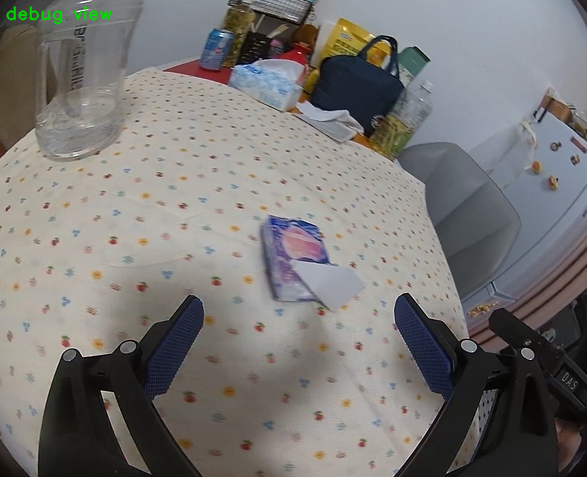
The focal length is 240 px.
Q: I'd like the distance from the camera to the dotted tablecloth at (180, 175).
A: about 8.7 inches
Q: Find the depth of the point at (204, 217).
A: about 8.1 inches
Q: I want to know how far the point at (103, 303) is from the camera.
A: about 4.8 inches
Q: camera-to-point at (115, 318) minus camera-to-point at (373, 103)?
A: about -15.9 inches
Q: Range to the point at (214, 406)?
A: about 4.6 inches
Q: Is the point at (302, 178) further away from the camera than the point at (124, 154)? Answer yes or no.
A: yes
